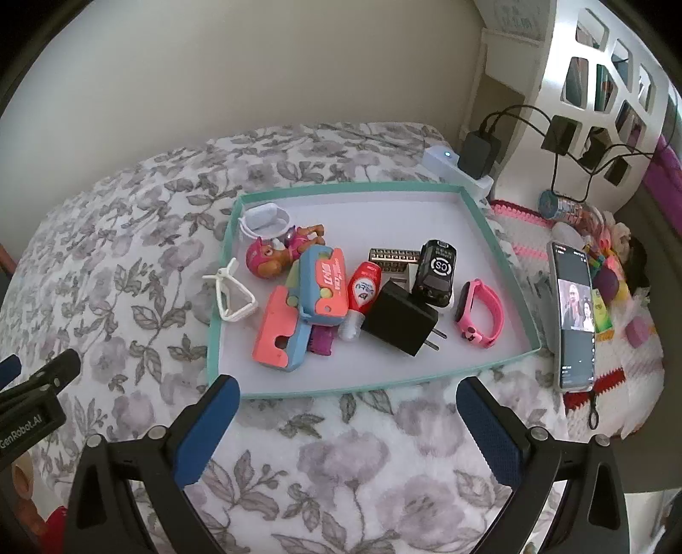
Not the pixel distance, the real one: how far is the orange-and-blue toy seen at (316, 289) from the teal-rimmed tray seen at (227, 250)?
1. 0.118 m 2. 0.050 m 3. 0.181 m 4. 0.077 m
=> 1
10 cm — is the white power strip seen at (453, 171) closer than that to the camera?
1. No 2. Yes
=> 1
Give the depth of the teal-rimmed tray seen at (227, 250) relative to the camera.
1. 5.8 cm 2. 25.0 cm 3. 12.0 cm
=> 2
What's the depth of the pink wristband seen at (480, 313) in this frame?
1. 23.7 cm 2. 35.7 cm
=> 1
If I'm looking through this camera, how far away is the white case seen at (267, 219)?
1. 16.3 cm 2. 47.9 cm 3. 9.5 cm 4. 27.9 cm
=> 4
